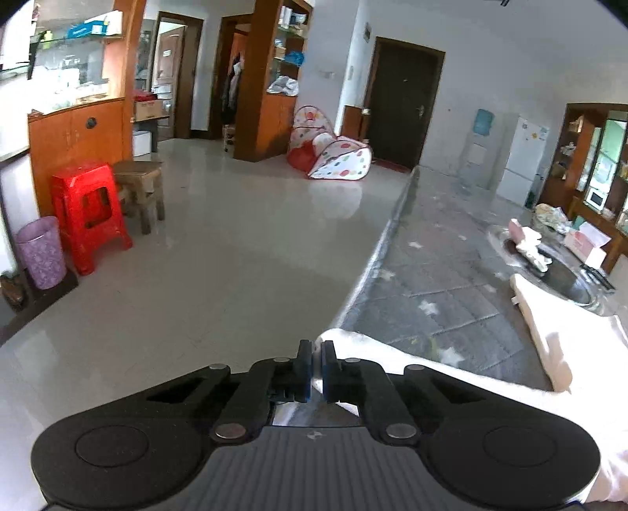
Compare the depth of the surface at [250, 150] and the surface at [406, 243]. Which is farther?
(A) the surface at [406, 243] (B) the surface at [250, 150]
B
how far is the surface at [406, 243] from the surface at [127, 267] in real life
(A) 1.44 m (B) 0.83 m
A
Which of these is closer to the viewer: the surface at [347, 203] or the surface at [241, 288]?
(A) the surface at [347, 203] (B) the surface at [241, 288]
B
